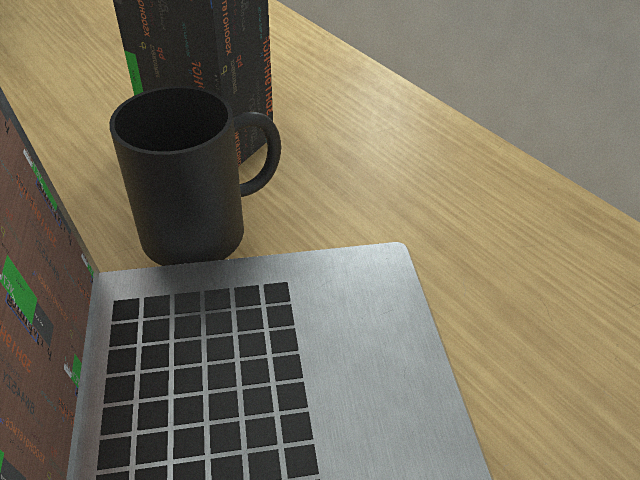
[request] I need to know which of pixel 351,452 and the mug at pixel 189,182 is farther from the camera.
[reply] The mug at pixel 189,182
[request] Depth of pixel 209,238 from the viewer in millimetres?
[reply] 407 mm
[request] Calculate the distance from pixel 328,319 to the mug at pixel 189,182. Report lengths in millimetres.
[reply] 120 mm
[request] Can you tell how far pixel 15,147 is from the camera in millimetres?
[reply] 306 mm
